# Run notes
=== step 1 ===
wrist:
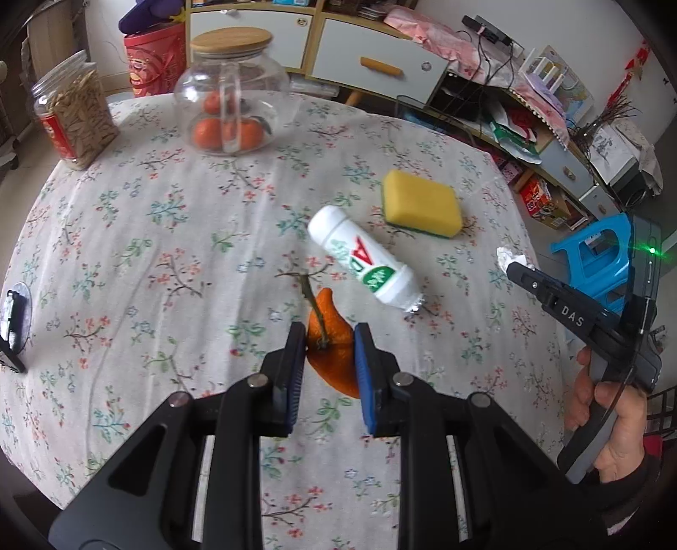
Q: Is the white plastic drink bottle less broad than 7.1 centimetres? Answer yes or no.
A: yes
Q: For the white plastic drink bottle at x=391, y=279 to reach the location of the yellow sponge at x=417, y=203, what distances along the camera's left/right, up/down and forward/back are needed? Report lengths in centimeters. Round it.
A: 4 centimetres to the right, then 8 centimetres up, then 5 centimetres forward
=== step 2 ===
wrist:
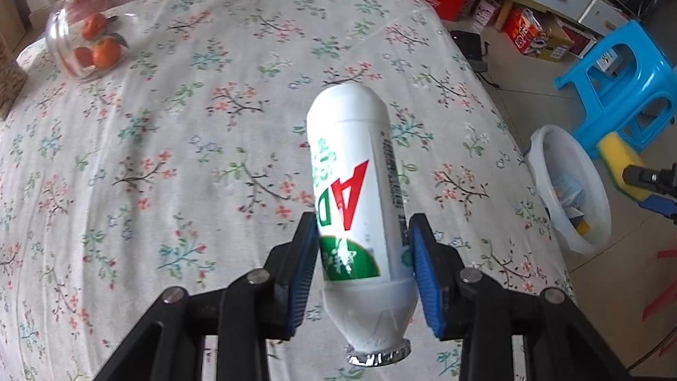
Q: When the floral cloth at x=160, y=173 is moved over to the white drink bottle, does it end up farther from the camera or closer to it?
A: closer
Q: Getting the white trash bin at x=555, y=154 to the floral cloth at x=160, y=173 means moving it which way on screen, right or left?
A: left
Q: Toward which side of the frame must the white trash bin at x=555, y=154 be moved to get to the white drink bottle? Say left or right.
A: left
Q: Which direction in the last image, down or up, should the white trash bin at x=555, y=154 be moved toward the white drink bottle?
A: down
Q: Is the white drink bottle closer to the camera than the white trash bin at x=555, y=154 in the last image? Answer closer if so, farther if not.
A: closer
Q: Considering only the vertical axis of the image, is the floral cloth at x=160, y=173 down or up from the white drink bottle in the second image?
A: up
